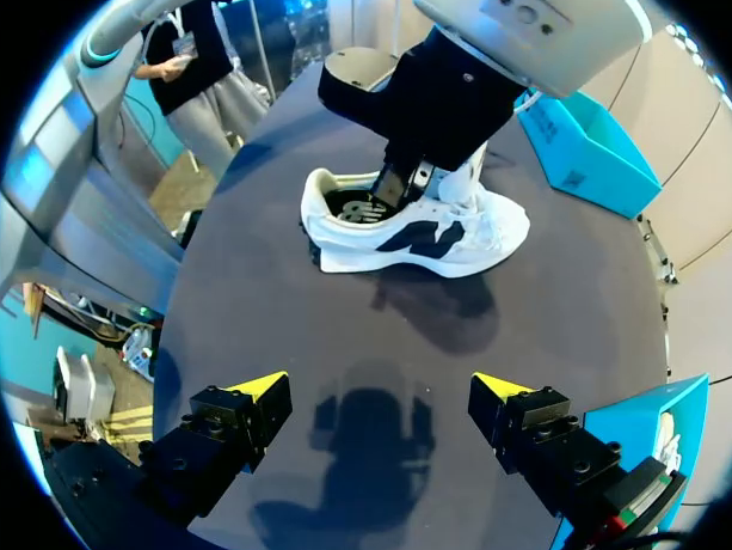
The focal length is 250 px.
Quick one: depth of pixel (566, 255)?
31.4 cm.

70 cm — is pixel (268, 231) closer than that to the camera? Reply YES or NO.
YES.

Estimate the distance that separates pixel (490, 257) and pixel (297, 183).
31.3 cm.

